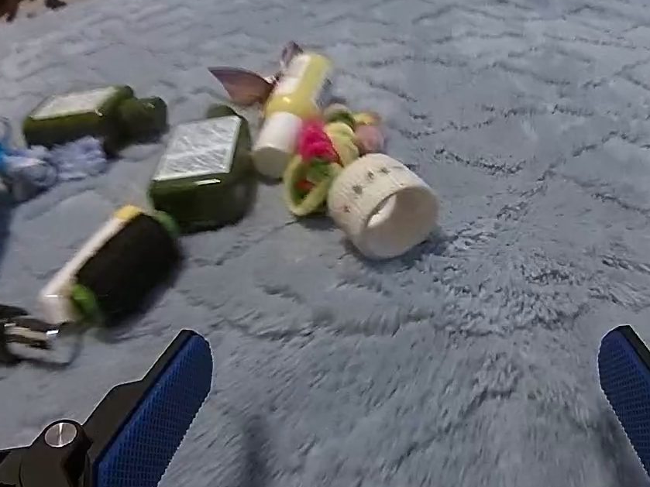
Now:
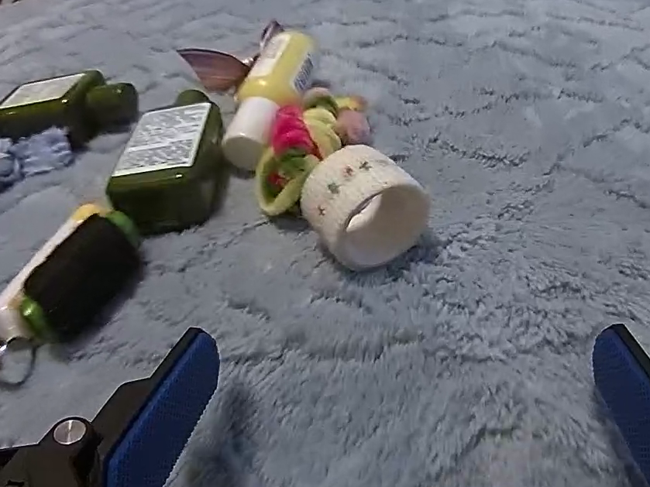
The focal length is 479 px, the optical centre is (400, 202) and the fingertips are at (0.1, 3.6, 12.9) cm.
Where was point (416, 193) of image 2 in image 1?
[427, 195]
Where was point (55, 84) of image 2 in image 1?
[88, 97]
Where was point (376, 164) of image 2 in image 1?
[393, 169]
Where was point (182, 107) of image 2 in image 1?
[214, 120]
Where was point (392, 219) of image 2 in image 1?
[406, 217]
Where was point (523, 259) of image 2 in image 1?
[518, 251]
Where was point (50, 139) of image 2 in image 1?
[85, 148]
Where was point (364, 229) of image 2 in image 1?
[382, 225]
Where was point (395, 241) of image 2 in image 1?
[409, 236]
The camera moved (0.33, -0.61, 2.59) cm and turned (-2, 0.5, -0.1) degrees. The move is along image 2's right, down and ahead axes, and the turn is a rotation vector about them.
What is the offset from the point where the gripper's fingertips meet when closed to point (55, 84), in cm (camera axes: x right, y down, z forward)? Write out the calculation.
In image 1: (88, 97)
Lens distortion: too large to triangulate
Depth ≈ 22.3 cm
Right of the camera ≈ -20.5 cm
Down from the camera ≈ -7.0 cm
From the fingertips = (right, down, depth) - fingertips = (-20.5, -7.0, 22.3) - (0.1, 3.6, 12.9) = (-20.6, -10.6, 9.4) cm
If I closed now, would that point be between the fingertips? no
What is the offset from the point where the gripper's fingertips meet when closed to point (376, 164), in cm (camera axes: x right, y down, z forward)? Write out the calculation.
In image 1: (393, 169)
Lens distortion: small
Corrected for the turn = (393, 169) rotated by (2, -0.5, 0.1) degrees = (389, 152)
Shift in x = 389 - 376 = 13 px
Pixels from centre = 389 - 400 = -11 px
Depth = (focal length · move right - pixels from centre · move ahead) / shift = (479 · 0.33 - (-11) · 2.59) / 13 = (158.07 - (-28.49)) / 13 = 186.56 / 13 = 14.4 cm
Right of the camera = (x - centre x) · depth / focal length = (376 - 400) · 14.4 / 479 = -0.7 cm
Down from the camera = (y - centre y) · depth / focal length = (164 - 202) · 14.4 / 479 = -1.1 cm
From the fingertips = (right, down, depth) - fingertips = (-0.7, -1.1, 14.4) - (0.1, 3.6, 12.9) = (-0.8, -4.7, 1.5) cm
If I closed now, would that point be between the fingertips? no
